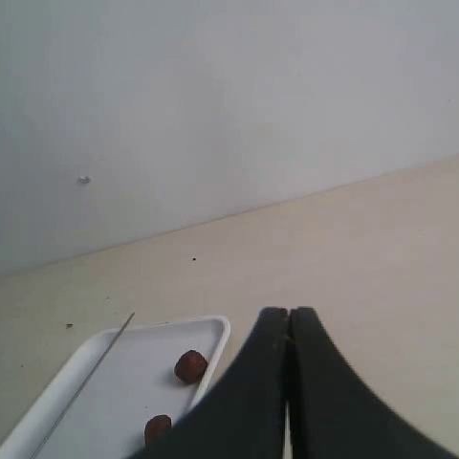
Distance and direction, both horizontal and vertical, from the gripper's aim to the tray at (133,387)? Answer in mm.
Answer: 140 mm left / 239 mm down.
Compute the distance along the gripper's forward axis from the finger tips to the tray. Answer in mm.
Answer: 261 mm.
